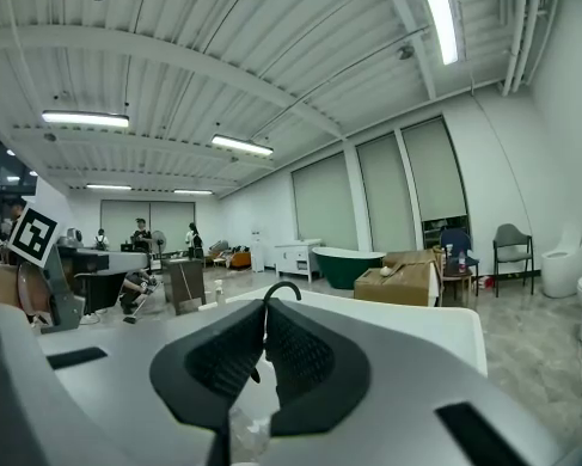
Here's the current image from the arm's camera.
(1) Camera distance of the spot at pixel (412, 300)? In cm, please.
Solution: 149.8 cm
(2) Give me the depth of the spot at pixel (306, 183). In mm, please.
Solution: 4239 mm
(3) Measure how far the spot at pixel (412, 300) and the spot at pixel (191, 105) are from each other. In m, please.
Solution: 3.522 m
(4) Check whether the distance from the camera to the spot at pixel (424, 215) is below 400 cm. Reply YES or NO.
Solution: YES
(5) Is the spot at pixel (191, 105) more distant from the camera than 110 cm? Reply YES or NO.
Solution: YES
